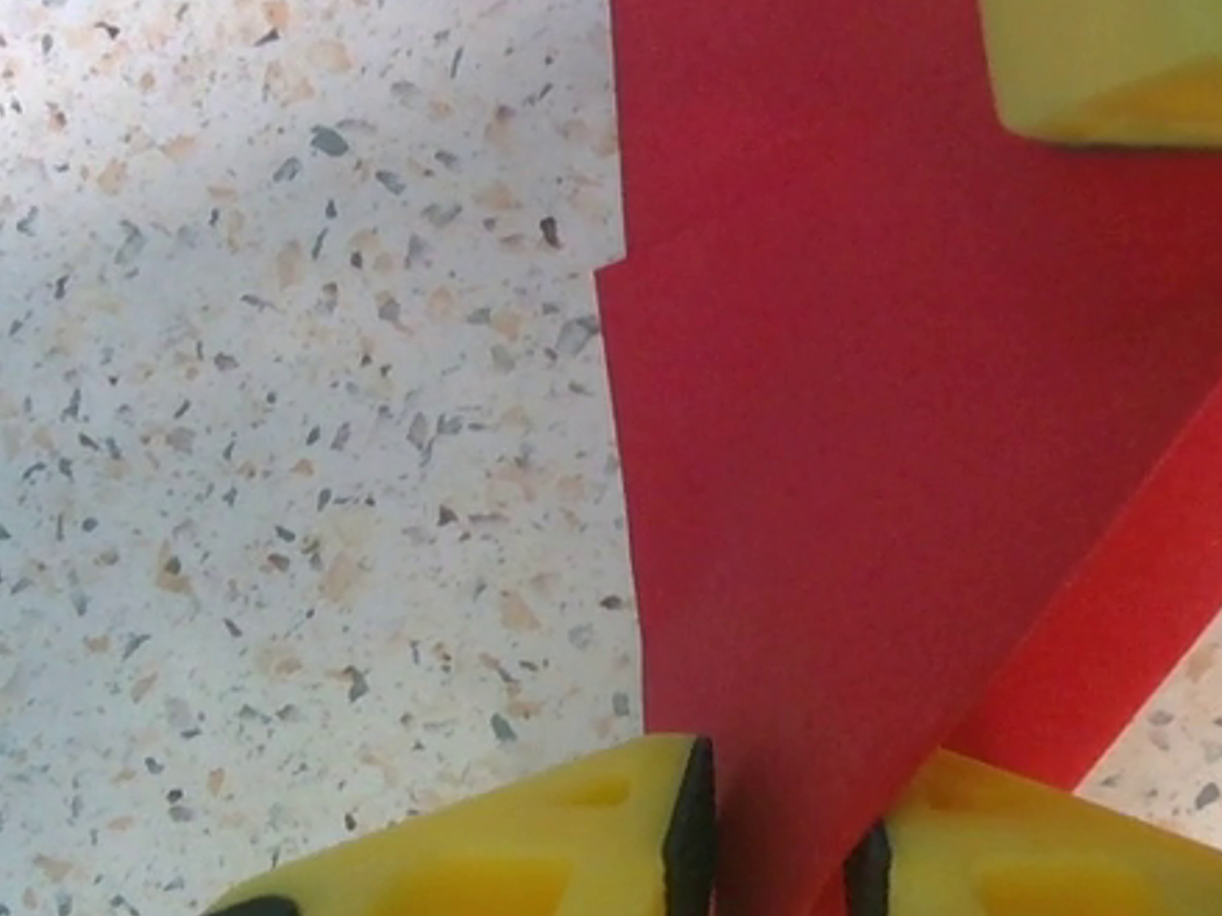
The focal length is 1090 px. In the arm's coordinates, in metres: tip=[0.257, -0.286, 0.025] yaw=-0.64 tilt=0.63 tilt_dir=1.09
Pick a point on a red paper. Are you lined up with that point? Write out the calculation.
Red paper: at (975, 399)
Where the gripper would land, going straight down: (777, 789)
Error right in the picture ≈ 0.017 m
Error up in the picture ≈ 0.031 m
Picture right, in the arm's axes = (cos(yaw), sin(yaw)) = (cos(-0.64), sin(-0.64)) = (0.802, -0.597)
Picture up, in the arm's axes = (-sin(yaw), cos(yaw)) = (0.597, 0.802)
Move = error right · picture right + error up · picture up = 0.017 · (0.802, -0.597) + 0.031 · (0.597, 0.802) = (0.032, 0.015) m
Target = tip + move = (0.257, -0.286) + (0.032, 0.015) = (0.289, -0.271) m
Length of the move = √(0.032² + 0.015²) = 0.035 m
Lined up (within 0.02 m)? 0.035 ≥ 0.02, so no
